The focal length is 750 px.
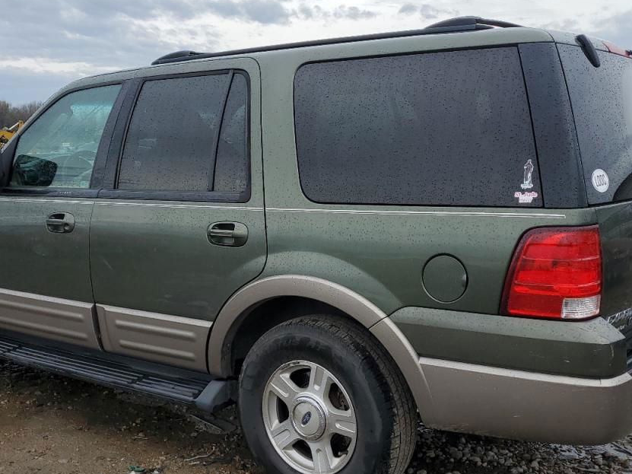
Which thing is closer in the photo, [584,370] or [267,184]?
[584,370]

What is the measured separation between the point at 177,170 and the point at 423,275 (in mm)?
1409

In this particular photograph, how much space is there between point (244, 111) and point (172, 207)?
1.89ft

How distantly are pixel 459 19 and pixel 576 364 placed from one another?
1.51 metres

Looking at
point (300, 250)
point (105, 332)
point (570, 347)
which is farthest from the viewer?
point (105, 332)

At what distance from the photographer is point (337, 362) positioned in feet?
10.1

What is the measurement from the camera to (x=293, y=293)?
318cm

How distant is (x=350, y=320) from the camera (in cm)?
318

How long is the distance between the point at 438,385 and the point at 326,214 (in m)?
0.84

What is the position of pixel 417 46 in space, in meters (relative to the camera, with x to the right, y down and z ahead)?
(0.41, -0.76, 3.07)

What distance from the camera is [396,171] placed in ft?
9.93

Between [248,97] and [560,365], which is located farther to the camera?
[248,97]

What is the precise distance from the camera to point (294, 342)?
319 cm

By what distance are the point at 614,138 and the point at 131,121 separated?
232 centimetres

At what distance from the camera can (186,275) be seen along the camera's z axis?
3.50m

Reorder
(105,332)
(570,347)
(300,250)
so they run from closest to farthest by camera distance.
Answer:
(570,347)
(300,250)
(105,332)

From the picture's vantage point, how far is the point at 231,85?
356 cm

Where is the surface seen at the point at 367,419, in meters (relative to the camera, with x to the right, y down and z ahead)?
(0.21, 0.74, 3.02)

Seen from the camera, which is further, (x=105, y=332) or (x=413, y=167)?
(x=105, y=332)

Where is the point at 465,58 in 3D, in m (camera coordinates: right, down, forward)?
(0.57, -0.69, 2.95)

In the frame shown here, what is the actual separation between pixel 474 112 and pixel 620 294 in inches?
34.3

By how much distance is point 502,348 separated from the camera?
9.04 feet

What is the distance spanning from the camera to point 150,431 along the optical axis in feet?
13.7
